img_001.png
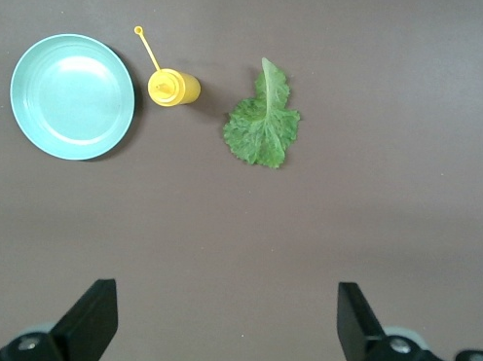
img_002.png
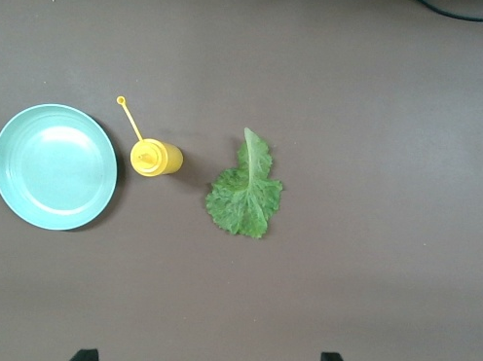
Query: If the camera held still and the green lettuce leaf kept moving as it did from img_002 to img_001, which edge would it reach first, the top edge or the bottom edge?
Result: the top edge
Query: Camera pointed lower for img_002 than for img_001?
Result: no
